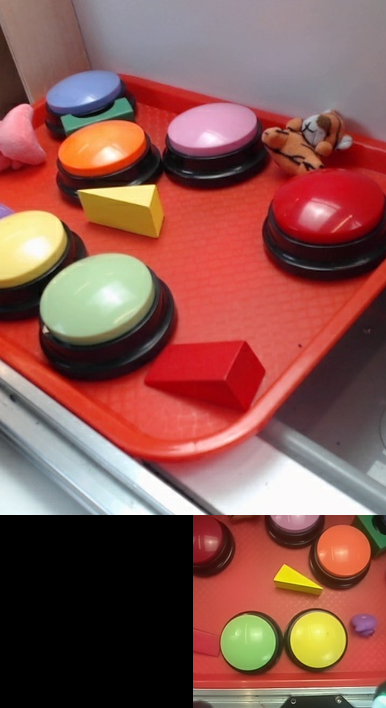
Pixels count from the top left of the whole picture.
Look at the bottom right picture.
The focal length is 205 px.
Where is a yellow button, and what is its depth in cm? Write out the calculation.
Location: (316, 640)
Edges: (284, 640), (347, 640)
Apparent size = 347 - 284 = 63 px
True size ≈ 8.2 cm
Distance = focal length * true size / apparent size = 205 * 8.2 / 63 = 26.7 cm
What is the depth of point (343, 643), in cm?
26.1
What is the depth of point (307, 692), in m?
0.278
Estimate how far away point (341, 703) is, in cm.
26.9
